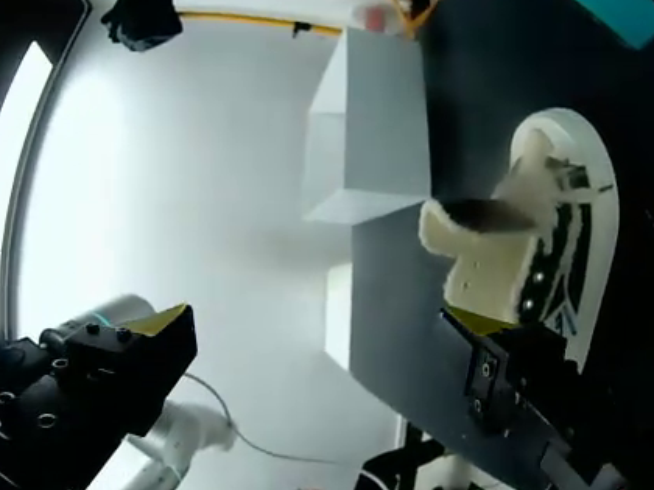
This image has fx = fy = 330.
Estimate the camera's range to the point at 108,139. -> That's 1485 mm.
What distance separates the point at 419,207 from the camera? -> 517 mm.
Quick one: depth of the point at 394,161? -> Roughly 472 mm from the viewpoint.
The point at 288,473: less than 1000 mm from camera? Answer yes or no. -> No
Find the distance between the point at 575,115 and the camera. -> About 195 mm from the camera.
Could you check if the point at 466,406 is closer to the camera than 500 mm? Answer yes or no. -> Yes
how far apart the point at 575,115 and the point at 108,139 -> That's roughly 1984 mm.
